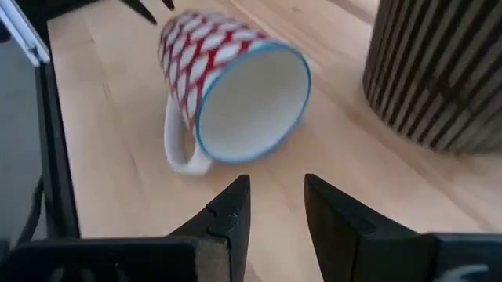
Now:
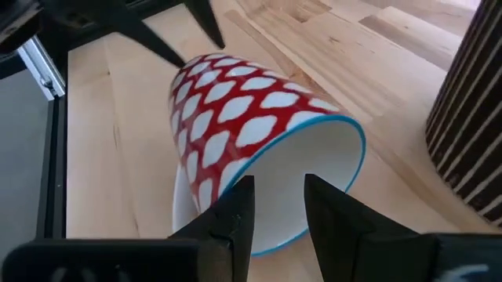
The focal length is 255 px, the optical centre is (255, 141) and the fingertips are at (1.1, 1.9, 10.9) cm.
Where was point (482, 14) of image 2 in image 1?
out of view
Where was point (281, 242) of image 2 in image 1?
[250, 155]
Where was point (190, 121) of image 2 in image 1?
[179, 55]
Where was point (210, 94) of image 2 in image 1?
[193, 34]
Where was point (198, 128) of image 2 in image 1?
[185, 58]
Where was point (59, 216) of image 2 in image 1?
[62, 168]
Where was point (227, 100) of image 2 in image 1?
[207, 38]
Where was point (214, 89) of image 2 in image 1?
[196, 31]
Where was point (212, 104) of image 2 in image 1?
[196, 40]
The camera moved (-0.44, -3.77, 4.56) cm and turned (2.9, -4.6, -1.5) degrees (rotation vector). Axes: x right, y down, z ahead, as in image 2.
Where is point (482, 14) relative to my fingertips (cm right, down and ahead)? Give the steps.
In image 1: out of view, so can't triangulate
Depth ≈ 10.8 cm
Right of the camera = (x - centre x) * depth / focal length = (482 - 255) * 10.8 / 255 = 9.6 cm
Down from the camera = (y - centre y) * depth / focal length = (14 - 141) * 10.8 / 255 = -5.4 cm
Offset = (right, down, depth) - fingertips = (9.6, -5.4, 10.8) - (1.1, 1.9, 10.9) = (8.5, -7.3, -0.1) cm
Would closing now pinch that exact spot? no
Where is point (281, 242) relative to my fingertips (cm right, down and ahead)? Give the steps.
In image 1: (250, 155)
Lens distortion: small
Corrected for the turn = (250, 155) rotated by (-2.9, 4.6, 1.5) degrees = (270, 168)
Shift in y = 168 - 242 = -74 px
Pixels from centre = 168 - 141 = 27 px
Depth = (focal length * move down - pixels from centre * move ahead) / shift = (255 * (-3.77) - 27 * 4.56) / (-74) = (-961.35 - 123.12) / (-74) = -1084.47 / (-74) = 14.7 cm
Right of the camera = (x - centre x) * depth / focal length = (281 - 255) * 14.7 / 255 = 1.5 cm
Down from the camera = (y - centre y) * depth / focal length = (242 - 141) * 14.7 / 255 = 5.8 cm
Offset = (right, down, depth) - fingertips = (1.5, 5.8, 14.7) - (1.1, 1.9, 10.9) = (0.4, 3.9, 3.8) cm
Would closing now pinch that exact spot? no
